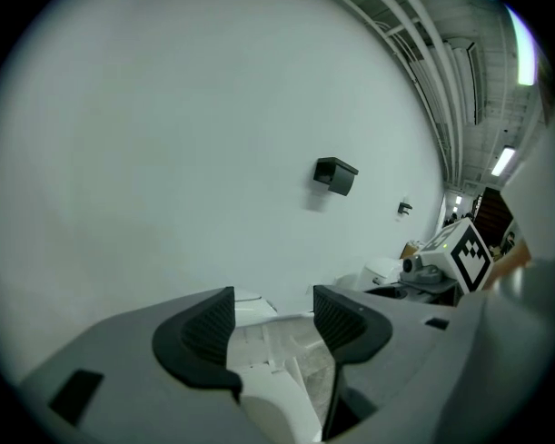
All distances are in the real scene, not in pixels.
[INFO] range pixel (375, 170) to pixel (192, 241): 1.12 metres
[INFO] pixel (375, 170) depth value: 0.78 metres
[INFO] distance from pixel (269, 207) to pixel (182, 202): 0.34 metres
